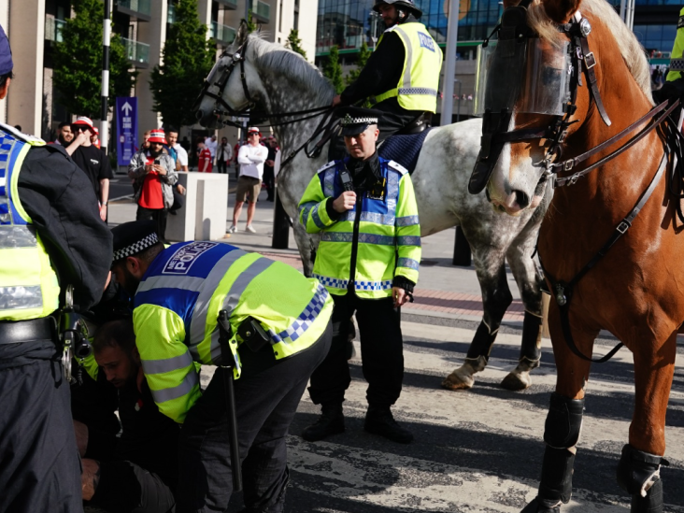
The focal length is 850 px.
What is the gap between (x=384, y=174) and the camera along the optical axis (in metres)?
5.27

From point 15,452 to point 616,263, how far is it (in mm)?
2454

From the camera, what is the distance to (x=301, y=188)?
22.7 ft

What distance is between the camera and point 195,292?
3.34 m

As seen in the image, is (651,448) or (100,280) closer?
(100,280)

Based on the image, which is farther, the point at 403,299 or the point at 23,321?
the point at 403,299

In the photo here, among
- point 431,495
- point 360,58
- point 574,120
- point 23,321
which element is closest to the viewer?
point 23,321

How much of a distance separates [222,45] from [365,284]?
2018 inches

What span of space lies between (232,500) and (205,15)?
50779 millimetres

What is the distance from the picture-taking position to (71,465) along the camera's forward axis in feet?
8.33

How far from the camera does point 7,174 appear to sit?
7.75 ft

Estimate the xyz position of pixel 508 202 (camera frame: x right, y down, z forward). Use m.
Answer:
(0.62, -0.20, 3.14)

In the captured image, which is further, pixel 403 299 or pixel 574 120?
pixel 403 299

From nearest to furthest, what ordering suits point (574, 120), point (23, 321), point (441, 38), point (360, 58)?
point (23, 321)
point (574, 120)
point (360, 58)
point (441, 38)

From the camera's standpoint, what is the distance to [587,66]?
3.33 metres

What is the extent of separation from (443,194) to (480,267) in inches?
25.5

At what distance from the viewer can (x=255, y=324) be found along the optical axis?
328 cm

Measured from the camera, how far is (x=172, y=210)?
13076 millimetres

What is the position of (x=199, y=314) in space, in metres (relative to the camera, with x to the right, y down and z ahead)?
(-0.56, 0.23, 3.32)

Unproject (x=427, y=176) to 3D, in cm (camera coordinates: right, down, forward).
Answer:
(68, -64, 672)

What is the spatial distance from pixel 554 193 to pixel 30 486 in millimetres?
2393

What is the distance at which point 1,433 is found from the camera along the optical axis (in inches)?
92.4

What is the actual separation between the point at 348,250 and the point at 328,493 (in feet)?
4.98
